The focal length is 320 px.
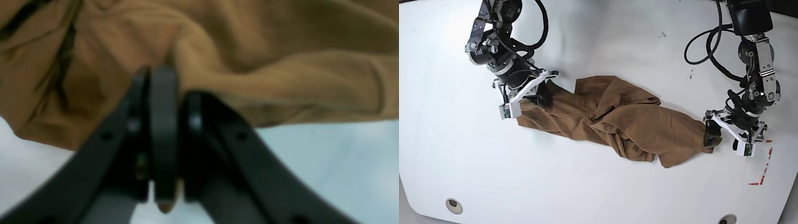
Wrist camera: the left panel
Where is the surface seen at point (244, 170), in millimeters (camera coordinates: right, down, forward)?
(10, 13, 74)

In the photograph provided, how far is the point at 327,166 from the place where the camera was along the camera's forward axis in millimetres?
210

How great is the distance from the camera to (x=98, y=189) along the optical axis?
6.7 cm

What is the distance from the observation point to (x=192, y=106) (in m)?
0.096

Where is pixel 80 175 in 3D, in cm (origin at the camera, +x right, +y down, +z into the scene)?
(-2.6, 1.4, 6.9)

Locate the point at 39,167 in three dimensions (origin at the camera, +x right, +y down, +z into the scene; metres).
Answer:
(-0.128, 0.045, 0.249)

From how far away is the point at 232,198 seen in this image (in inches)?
3.06

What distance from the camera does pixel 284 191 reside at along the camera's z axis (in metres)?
0.068

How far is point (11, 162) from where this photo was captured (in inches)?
10.10

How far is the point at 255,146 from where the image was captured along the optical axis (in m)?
0.082

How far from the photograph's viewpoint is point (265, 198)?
66 mm

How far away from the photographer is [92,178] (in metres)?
0.068
